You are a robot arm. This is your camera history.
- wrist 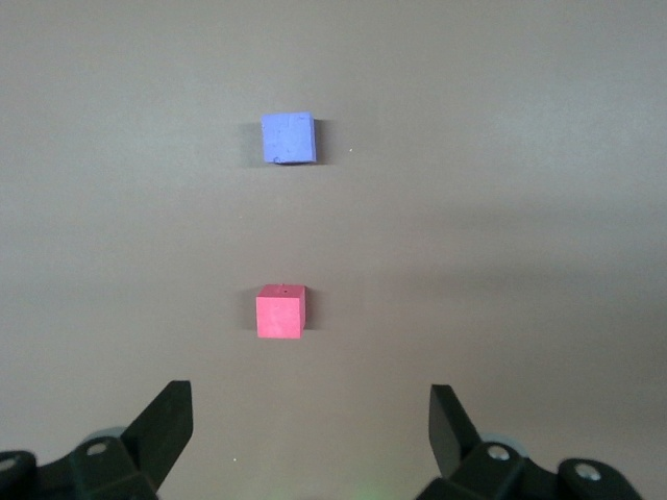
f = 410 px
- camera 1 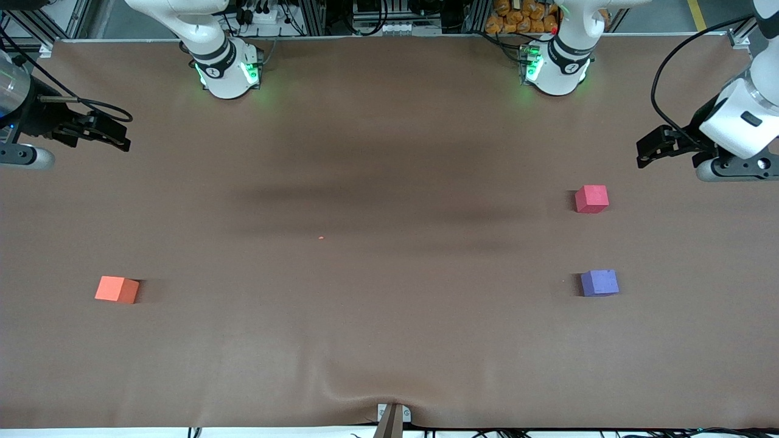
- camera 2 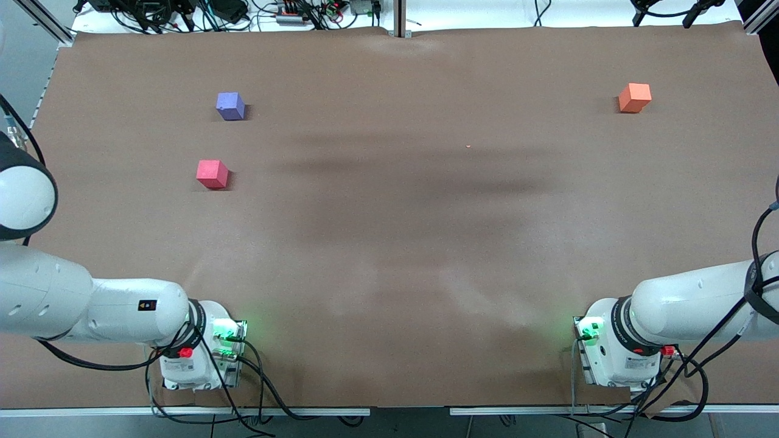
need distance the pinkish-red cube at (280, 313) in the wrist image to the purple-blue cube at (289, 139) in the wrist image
22.9 cm
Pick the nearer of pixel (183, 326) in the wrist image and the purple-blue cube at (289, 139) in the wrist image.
the purple-blue cube at (289, 139) in the wrist image
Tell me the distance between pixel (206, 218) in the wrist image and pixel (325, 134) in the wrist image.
20.8 cm
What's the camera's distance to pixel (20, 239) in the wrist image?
60.2 cm
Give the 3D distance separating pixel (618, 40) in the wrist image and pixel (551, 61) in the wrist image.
8.5 cm
